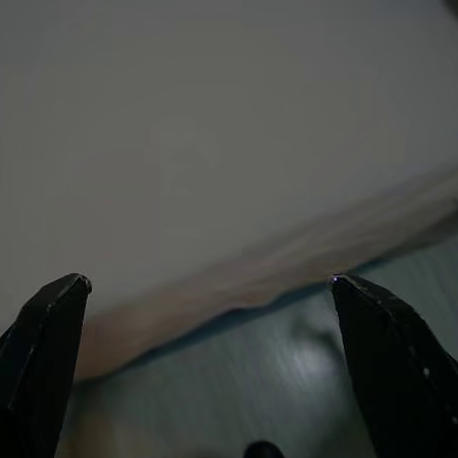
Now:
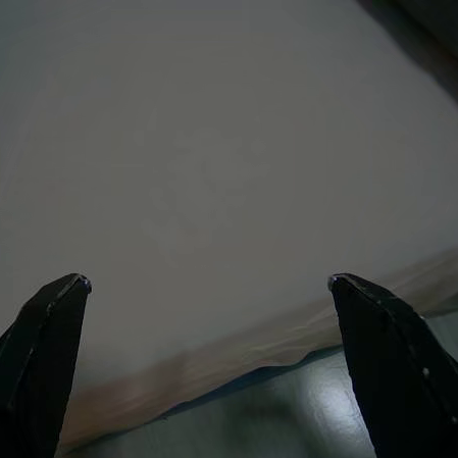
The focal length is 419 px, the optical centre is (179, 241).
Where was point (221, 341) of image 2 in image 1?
[193, 284]
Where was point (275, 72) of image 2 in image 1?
out of view
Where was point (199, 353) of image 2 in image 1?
[170, 298]
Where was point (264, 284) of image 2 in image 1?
[236, 222]
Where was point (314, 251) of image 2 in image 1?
[288, 184]
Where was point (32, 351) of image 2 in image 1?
on the gripper
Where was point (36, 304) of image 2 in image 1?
on the gripper
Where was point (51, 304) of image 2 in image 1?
on the gripper
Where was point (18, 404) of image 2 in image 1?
on the gripper
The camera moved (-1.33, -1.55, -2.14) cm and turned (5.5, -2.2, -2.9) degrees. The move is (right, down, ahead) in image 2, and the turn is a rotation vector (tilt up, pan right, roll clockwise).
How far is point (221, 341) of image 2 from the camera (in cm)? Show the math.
Match in image 1: (193, 284)
Lens distortion: small
With the camera's turn undone = (193, 284) rotated by (-5.5, 2.2, 2.9) degrees = (206, 326)
Shift in x = 206 − 221 = -15 px
Pixels from centre = 206 − 179 = 27 px
Depth = (focal length × move right − pixels from centre × move ahead) / shift = (419 × (-1.33) − 27 × (-2.14)) / (-15) = (-557.27 − (-57.78)) / (-15) = -499.49 / (-15) = 33.3 cm
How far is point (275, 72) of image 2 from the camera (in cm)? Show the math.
Match in image 1: out of view, so can't triangulate
Depth ≈ 41.8 cm
